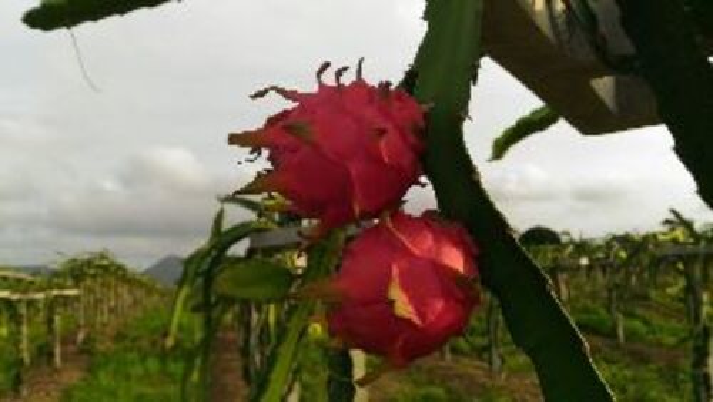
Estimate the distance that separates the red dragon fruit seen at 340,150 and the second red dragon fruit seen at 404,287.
3.5 inches

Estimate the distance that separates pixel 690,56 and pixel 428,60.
8.1 inches

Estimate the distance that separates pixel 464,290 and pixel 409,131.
4.2 inches

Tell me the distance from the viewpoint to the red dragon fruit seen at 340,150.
38.2 inches

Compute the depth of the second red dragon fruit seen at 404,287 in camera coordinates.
37.3 inches

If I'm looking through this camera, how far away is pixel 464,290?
38.1 inches

